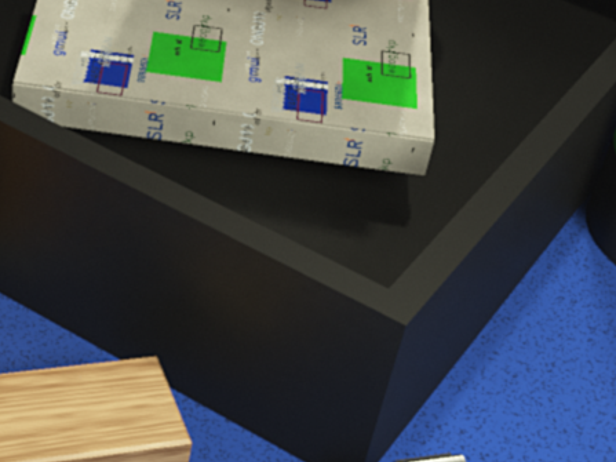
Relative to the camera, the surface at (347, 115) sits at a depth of 61.6 cm.
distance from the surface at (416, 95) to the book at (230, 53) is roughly 8.0 cm
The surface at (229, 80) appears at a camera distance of 62.1 cm.
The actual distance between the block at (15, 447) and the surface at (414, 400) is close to 14.6 cm.
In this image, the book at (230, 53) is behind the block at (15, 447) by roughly 18.3 cm.
